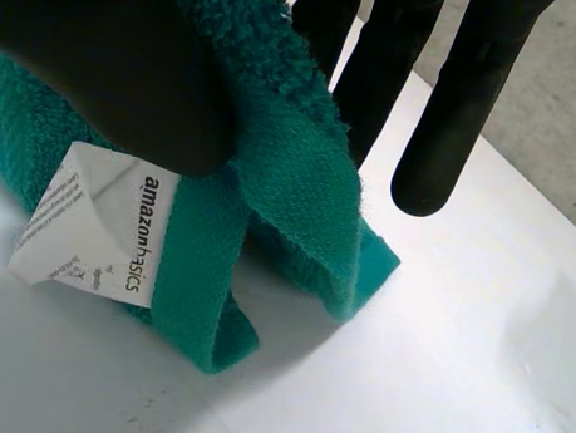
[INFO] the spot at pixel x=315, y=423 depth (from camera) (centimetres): 17.5
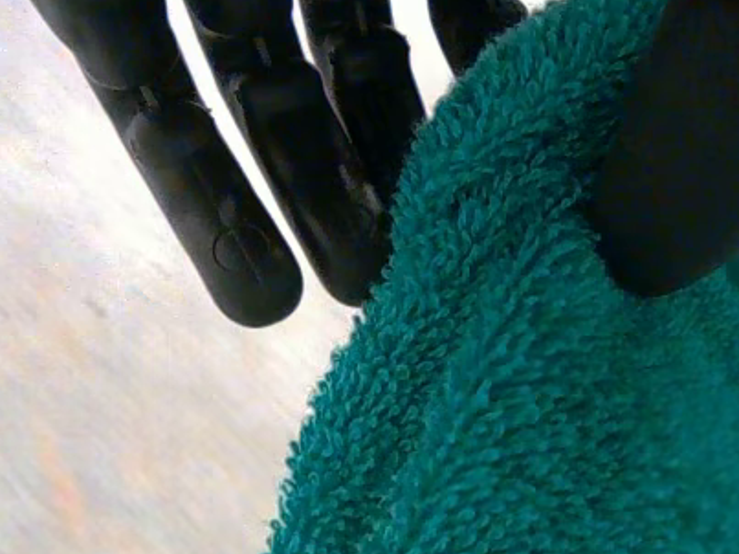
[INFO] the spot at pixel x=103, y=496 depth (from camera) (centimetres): 60.9
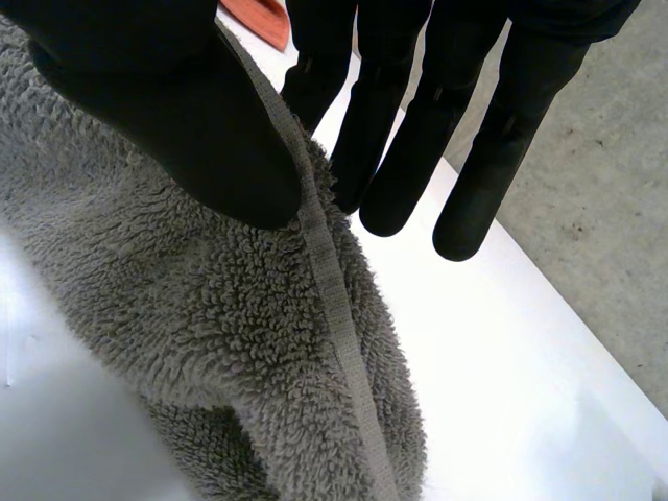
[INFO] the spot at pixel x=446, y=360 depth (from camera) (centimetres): 29.6
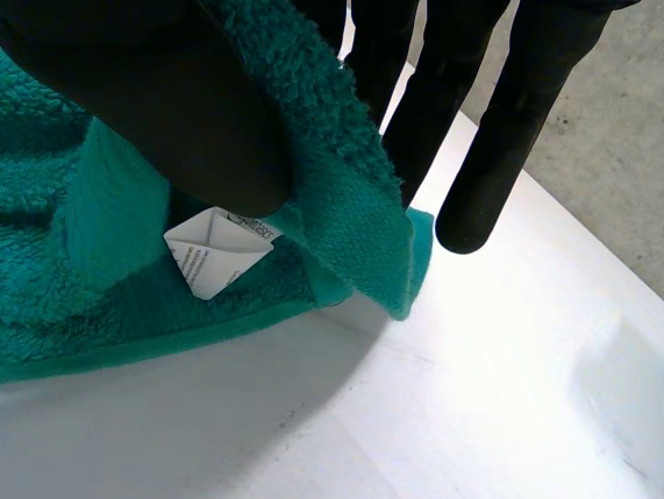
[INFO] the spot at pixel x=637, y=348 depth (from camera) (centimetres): 41.1
